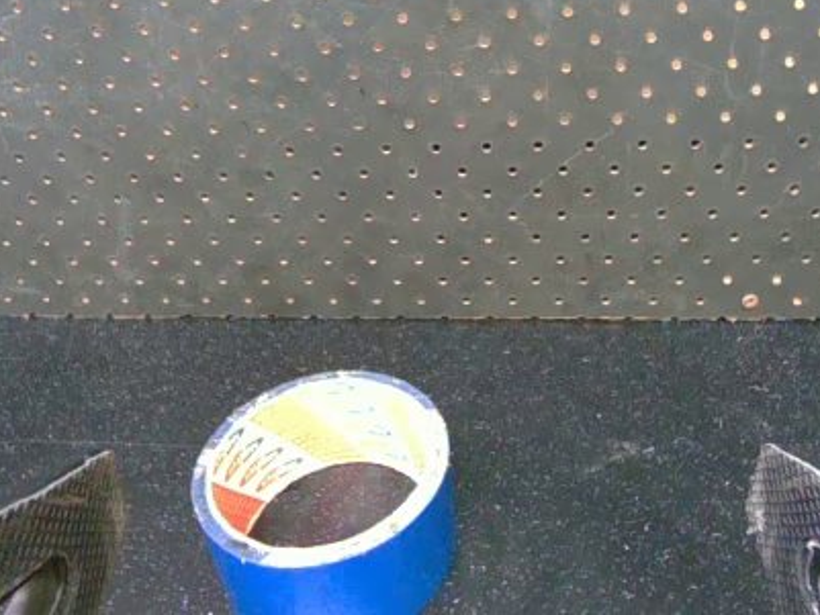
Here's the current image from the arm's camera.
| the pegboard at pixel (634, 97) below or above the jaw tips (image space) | above |
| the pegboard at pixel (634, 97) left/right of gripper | right |
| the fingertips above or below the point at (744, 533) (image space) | above |
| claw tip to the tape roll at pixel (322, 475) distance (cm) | 21.5 |
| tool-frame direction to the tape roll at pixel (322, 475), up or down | down |
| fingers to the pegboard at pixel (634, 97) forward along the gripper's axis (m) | 0.243 |
